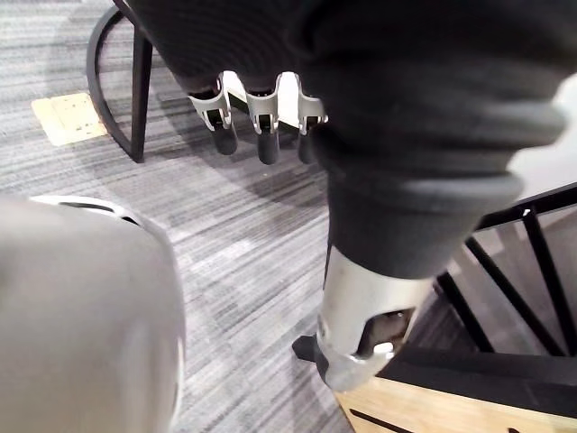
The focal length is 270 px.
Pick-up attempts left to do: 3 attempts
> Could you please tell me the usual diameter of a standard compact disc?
12 centimetres
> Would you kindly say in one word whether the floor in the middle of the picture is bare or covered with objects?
Bare
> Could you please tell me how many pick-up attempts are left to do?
3 attempts
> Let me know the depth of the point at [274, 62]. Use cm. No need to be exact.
8 cm
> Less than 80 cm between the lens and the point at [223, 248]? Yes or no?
yes
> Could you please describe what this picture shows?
A close-up view of a robotic hand with black and silver parts above a grey streaked floor, with black metal framework and some light wood nearby.
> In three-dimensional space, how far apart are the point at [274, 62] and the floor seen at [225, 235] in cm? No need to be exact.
61 cm
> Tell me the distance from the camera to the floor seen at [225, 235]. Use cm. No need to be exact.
66 cm
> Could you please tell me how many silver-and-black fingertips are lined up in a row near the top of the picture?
Three fingertips
